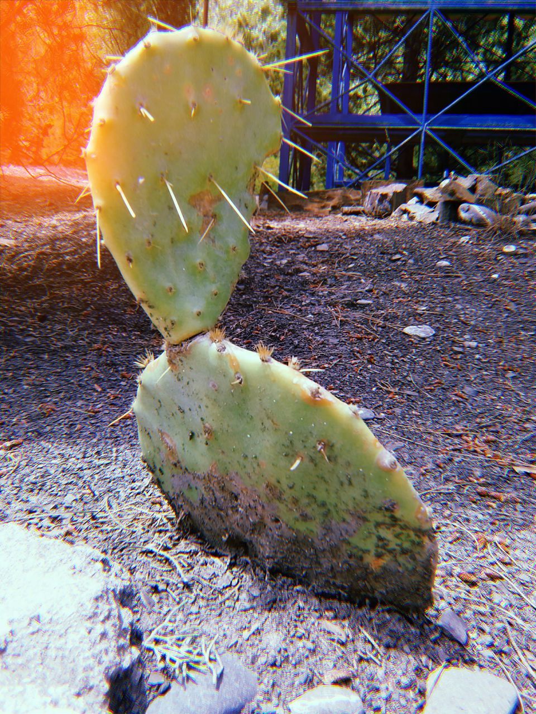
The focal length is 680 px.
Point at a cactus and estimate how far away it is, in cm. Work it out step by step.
Location: (210, 382)
Edge pixels: (133, 48), (343, 593)
Span in the image = √((343 − 133)² + (593 − 48)²) = 584 px
Physical span ≈ 44.6 cm
Distance from the camera = focal length × physical span ÷ span in the image = 680 × 44.6 ÷ 584 = 51.9 cm
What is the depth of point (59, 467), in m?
0.688
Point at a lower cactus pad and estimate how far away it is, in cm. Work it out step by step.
Location: (283, 473)
Edge pixels: (147, 367), (431, 584)
Span in the image = √((431 − 147)² + (584 − 367)²) = 357 px
Physical span ≈ 27.2 cm
Distance from the camera = focal length × physical span ÷ span in the image = 680 × 27.2 ÷ 357 = 51.8 cm
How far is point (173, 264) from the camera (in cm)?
53.8
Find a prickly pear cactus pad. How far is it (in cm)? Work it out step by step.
Location: (181, 170)
Edge pixels: (171, 339), (190, 27)
Span in the image = √((190 − 171)² + (339 − 27)²) = 313 px
Physical span ≈ 24.0 cm
Distance from the camera = focal length × physical span ÷ span in the image = 680 × 24.0 ÷ 313 = 52.1 cm
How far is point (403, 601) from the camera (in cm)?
51.3
